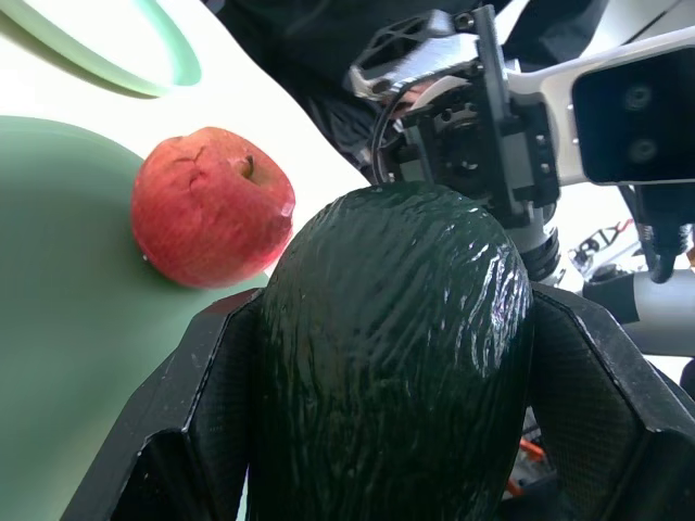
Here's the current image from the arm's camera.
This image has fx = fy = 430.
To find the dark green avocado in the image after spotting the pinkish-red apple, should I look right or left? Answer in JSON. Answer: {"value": "right"}
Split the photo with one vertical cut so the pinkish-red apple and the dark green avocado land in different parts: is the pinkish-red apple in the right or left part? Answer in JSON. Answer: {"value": "left"}
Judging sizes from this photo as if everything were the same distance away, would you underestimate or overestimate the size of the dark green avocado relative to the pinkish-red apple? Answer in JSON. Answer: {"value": "overestimate"}
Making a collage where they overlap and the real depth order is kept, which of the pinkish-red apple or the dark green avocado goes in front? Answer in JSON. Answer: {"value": "the dark green avocado"}
